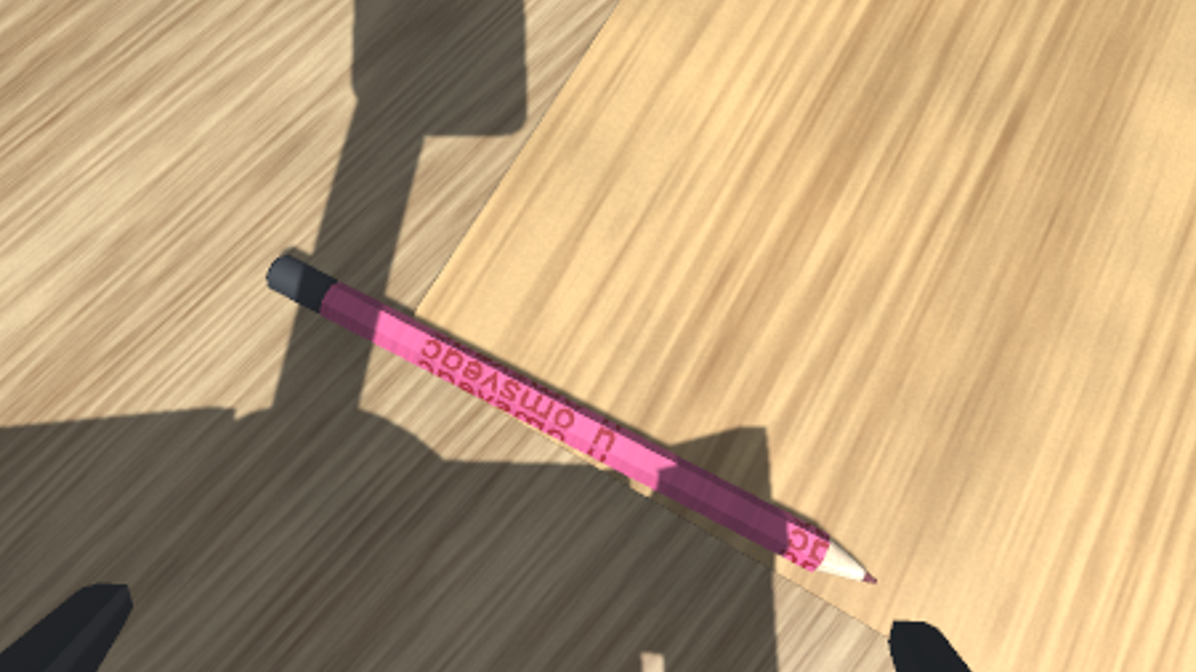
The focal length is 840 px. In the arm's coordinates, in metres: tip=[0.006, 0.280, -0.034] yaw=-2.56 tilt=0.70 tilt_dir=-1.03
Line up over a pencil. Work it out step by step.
Pencil: at (564, 420)
Going straight down, the gripper lands at: (525, 590)
Offset right in the picture ≈ 0.006 m
Offset up in the picture ≈ 0.031 m
Picture right, in the arm's axes = (cos(yaw), sin(yaw)) = (cos(-2.56), sin(-2.56)) = (-0.836, -0.549)
Picture up, in the arm's axes = (-sin(yaw), cos(yaw)) = (0.549, -0.836)
Move = offset right × picture right + offset up × picture up = 0.006 × (-0.836, -0.549) + 0.031 × (0.549, -0.836) = (0.012, -0.029) m
Target = tip + move = (0.006, 0.280) + (0.012, -0.029) = (0.018, 0.251) m
Distance to move = √(0.012² + (-0.029)²) = 0.031 m
Already lined up (within 0.02 m)? 0.031 ≥ 0.02, so no
